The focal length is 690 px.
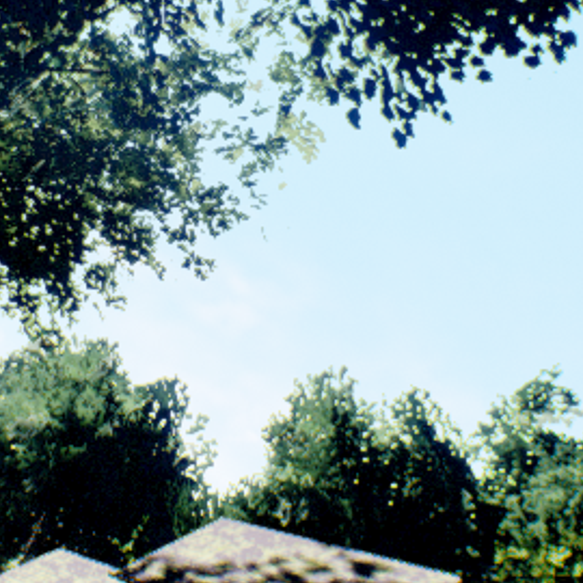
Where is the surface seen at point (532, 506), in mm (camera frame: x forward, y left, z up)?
(69766, -19730, -17302)

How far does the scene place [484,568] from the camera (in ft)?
216

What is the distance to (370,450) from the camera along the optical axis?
66.5 metres

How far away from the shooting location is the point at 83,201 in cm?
2452

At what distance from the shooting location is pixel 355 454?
70.0 meters

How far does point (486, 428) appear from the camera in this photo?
70409mm

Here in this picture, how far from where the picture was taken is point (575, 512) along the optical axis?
66774mm

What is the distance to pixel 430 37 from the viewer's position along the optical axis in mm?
10339

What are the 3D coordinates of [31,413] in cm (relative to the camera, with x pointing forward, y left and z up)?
(7648, 2894, -1307)

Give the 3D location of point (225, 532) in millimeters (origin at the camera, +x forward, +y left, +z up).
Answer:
(34413, 3376, -10539)

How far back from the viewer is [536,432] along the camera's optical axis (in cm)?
6716

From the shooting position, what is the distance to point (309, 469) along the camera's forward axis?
61.5 meters
